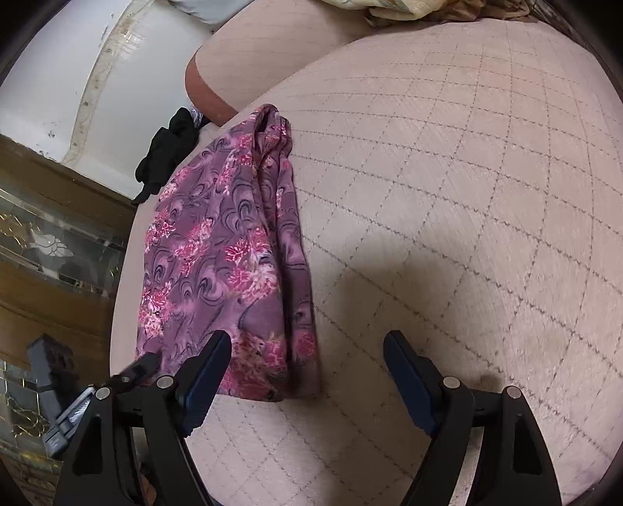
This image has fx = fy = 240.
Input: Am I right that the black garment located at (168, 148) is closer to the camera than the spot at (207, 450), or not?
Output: No
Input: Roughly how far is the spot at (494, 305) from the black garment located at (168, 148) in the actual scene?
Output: Roughly 68.4 cm.
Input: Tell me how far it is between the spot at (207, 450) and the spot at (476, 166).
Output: 30.1 cm or so.
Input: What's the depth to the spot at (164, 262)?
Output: Its depth is about 20.7 cm.
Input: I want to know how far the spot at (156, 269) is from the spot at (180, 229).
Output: Just about 5.1 cm.
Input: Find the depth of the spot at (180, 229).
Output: Maybe 20.7 cm.
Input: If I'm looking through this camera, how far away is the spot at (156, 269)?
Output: Roughly 21.2 cm.
